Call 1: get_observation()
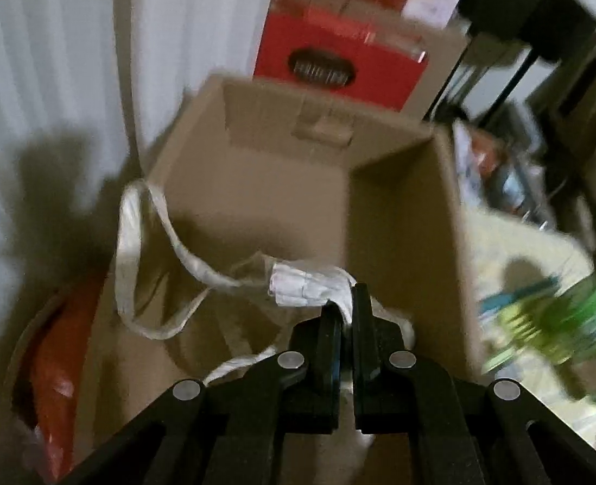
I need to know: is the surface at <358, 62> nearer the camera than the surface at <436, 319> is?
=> No.
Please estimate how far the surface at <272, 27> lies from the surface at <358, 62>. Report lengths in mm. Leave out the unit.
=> 149
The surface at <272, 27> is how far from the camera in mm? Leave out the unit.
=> 436
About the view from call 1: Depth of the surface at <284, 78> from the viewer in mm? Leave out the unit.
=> 515
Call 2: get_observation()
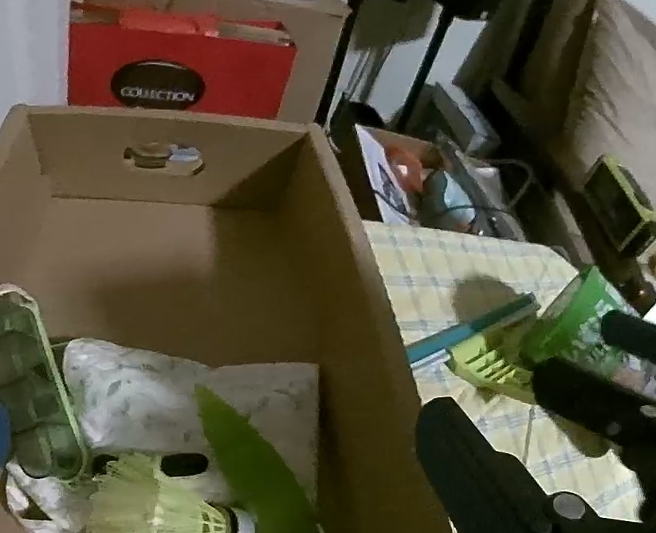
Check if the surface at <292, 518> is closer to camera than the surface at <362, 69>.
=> Yes.
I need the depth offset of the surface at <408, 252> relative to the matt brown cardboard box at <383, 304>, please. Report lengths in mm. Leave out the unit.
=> 190
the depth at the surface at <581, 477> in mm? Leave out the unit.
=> 356
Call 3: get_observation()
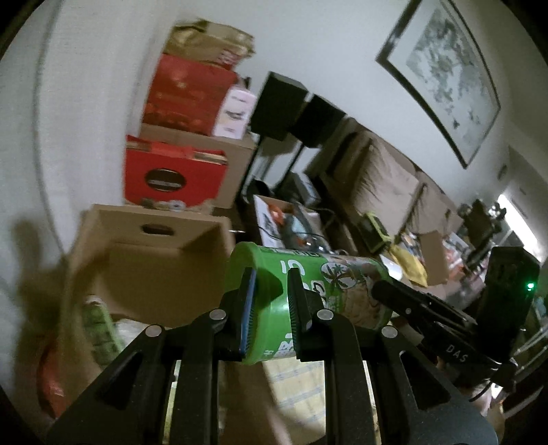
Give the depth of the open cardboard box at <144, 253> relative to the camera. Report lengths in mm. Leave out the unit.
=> 321
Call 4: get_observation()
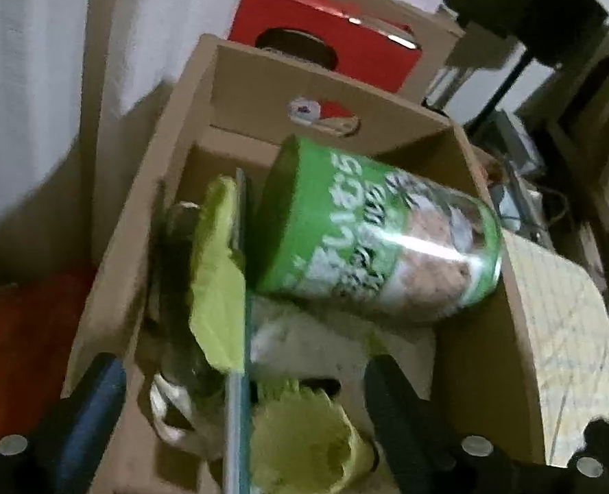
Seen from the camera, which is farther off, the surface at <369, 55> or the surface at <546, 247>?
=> surface at <546, 247>
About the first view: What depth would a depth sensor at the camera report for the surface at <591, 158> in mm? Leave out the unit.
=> 678
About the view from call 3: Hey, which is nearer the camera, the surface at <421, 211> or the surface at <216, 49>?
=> surface at <216, 49>
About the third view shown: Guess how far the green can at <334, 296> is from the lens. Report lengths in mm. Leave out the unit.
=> 146
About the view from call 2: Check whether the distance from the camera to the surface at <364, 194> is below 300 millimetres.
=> No.
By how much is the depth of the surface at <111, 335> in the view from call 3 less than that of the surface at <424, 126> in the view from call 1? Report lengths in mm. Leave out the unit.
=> 114
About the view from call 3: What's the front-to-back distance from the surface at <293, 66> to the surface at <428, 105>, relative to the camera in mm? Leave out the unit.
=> 215
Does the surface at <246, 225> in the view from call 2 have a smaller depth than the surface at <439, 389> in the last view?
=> No.
